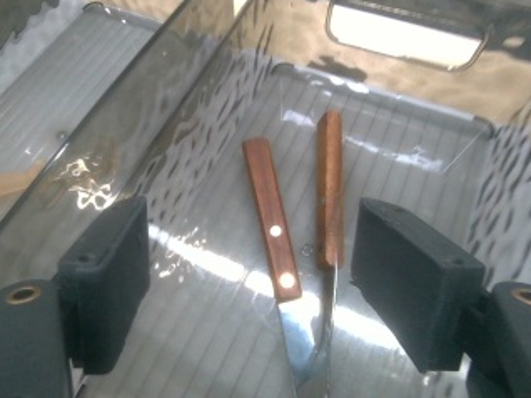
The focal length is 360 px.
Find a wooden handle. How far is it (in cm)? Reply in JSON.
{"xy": [256, 147], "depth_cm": 21.8}
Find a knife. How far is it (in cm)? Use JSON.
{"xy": [308, 338], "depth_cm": 18.1}
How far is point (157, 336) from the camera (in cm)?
19.1
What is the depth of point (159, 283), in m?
0.203
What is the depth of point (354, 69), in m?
0.243
